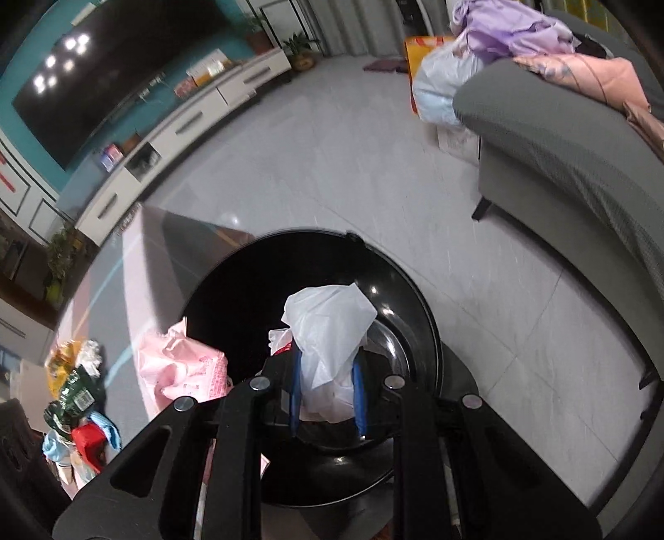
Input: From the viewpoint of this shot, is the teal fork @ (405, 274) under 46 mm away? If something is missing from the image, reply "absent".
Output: absent
Input: Camera-to-surface at (410, 62) range? In millimeters, please. Reply in plain English.
Output: It's about 706 mm away.
Input: From the camera, how far is the surface at (318, 129)? In millimeters, please. Reply in plain English.
Output: The camera is 1110 mm from the surface at (318, 129).
Input: Locate a white plastic bag with one point. If something is missing from the image, reply "absent".
Output: (328, 332)
